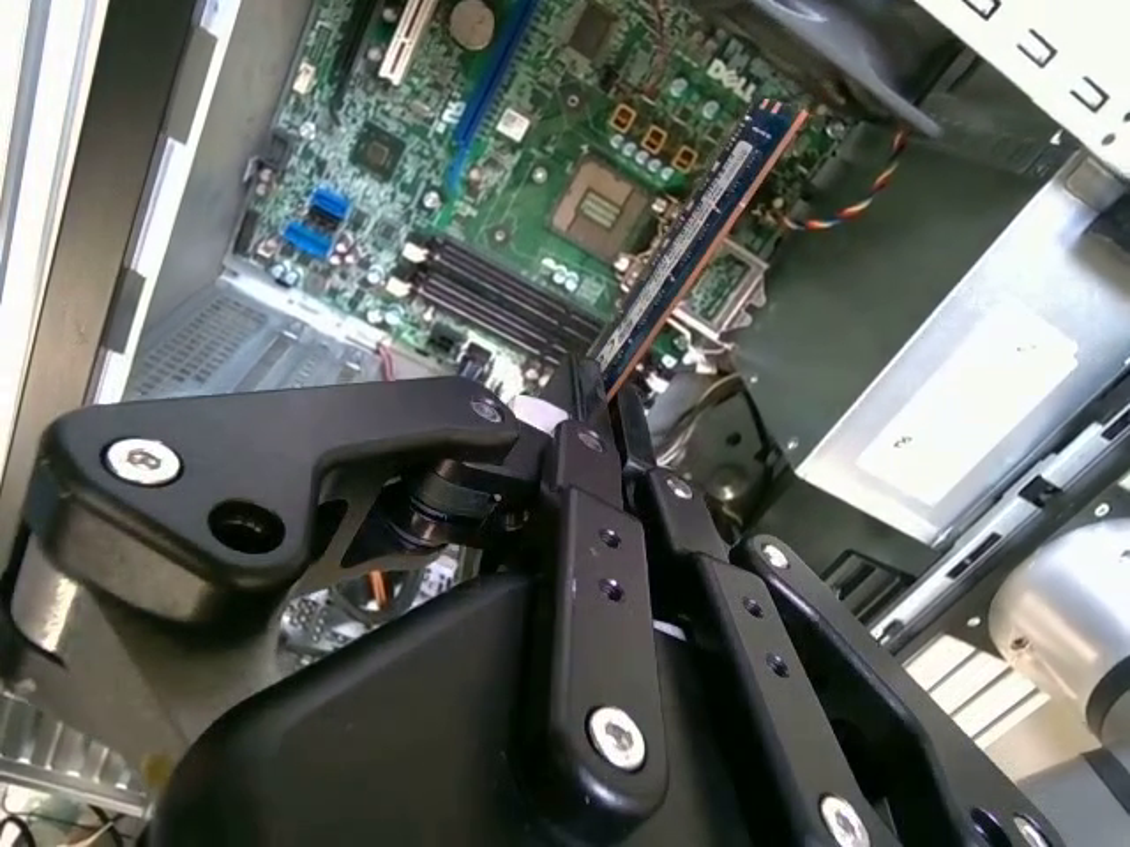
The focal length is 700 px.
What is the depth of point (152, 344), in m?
0.31
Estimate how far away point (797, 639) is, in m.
0.10
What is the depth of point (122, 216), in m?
0.21
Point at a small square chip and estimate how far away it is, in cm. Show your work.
Position in the image: (378, 150)
Opposite edges: (356, 141), (398, 162)
Size in pixels = sqrt((398 - 356)^2 + (162 - 141)^2) = 47 px
Real size: about 2.2 cm
Depth = focal length * real size / size in pixels = 700 * 2.2 / 47 = 32.8 cm
